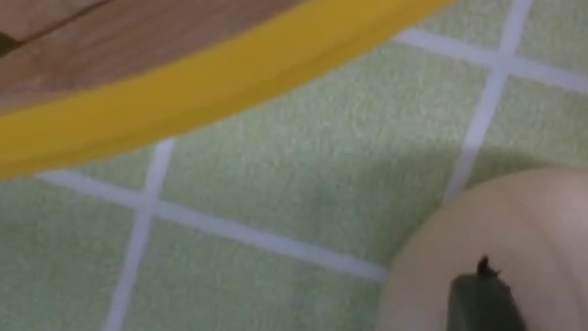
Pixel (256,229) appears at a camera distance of 16.6cm.
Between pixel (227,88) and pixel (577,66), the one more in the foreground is pixel (227,88).
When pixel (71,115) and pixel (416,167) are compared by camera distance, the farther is pixel (416,167).
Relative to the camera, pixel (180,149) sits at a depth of 16.4cm.
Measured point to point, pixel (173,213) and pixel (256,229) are 1.5cm apart.
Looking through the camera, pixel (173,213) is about 16.6cm away.
